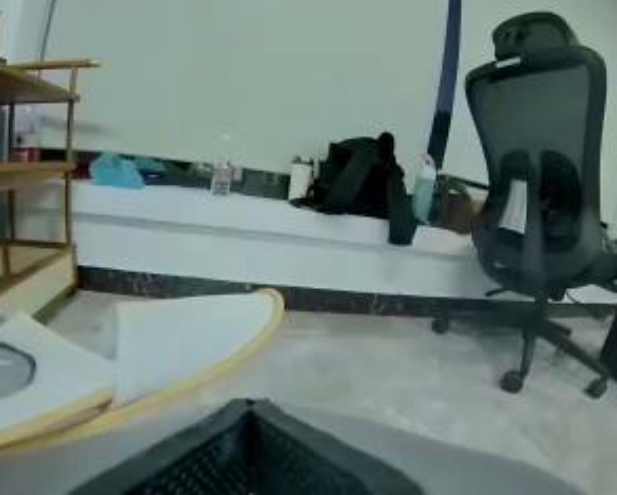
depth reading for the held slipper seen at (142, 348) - 17.4 cm
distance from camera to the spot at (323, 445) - 7.7 cm
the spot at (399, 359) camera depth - 101.5 cm
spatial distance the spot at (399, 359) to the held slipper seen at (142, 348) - 97.9 cm
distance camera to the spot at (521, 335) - 138.1 cm
